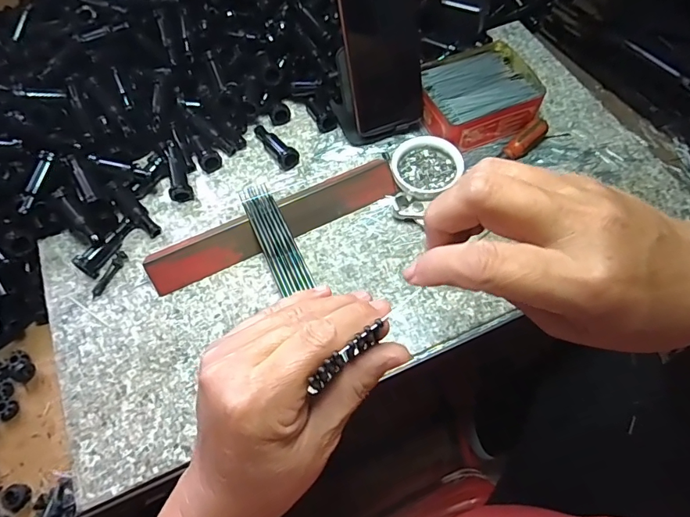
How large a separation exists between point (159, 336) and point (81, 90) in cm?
28.2

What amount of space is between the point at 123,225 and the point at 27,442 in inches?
8.46

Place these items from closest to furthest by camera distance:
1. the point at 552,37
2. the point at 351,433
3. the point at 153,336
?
1. the point at 153,336
2. the point at 552,37
3. the point at 351,433

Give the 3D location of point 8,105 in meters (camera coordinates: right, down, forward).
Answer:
(-0.347, -0.159, 0.491)

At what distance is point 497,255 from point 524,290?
1.6cm

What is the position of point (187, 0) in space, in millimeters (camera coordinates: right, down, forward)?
(-180, -296, 536)

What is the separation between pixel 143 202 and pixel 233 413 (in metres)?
0.39

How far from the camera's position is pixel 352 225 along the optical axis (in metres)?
0.48

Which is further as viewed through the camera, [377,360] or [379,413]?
[379,413]

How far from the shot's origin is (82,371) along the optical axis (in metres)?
0.42

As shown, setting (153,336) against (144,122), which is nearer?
(153,336)

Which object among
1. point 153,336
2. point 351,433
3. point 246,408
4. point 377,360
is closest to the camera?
point 246,408

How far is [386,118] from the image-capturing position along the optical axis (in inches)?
36.52

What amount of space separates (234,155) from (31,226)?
217 millimetres

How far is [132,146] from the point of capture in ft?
1.71

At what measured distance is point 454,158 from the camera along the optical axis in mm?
492

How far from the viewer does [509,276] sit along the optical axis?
6.80 inches

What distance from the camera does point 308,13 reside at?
1.823 feet

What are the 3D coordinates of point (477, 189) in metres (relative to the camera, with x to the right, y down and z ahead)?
(0.051, -0.026, 0.174)

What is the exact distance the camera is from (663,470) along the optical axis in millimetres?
522

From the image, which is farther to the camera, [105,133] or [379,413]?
[379,413]

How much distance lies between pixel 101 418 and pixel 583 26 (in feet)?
2.49

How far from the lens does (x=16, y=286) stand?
1.506 feet
